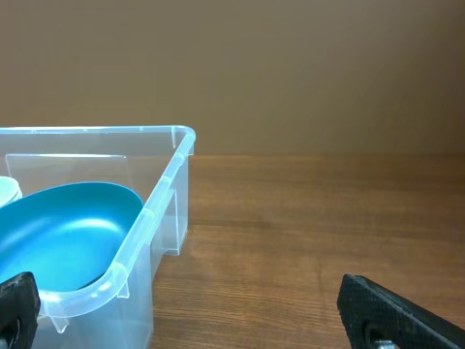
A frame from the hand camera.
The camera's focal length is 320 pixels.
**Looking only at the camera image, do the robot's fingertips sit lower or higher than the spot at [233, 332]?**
In the camera image, the robot's fingertips appear higher than the spot at [233, 332].

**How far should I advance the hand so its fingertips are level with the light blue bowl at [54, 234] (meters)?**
In the pointing direction, the distance still to close between the jaws and the light blue bowl at [54, 234] is 0.246 meters.

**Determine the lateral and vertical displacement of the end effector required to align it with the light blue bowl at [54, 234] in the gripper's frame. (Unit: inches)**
The in-plane displacement from the gripper axis to the light blue bowl at [54, 234] amounts to 6.9 inches left and 6.2 inches down.

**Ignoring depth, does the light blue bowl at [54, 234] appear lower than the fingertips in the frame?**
No.

